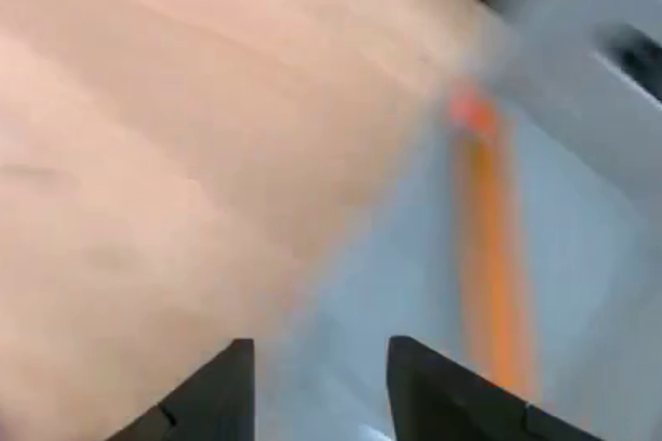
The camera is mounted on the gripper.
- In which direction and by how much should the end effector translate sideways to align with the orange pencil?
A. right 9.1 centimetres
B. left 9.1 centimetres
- A. right 9.1 centimetres
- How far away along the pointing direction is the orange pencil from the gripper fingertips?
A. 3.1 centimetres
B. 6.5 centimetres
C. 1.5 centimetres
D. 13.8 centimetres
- D. 13.8 centimetres
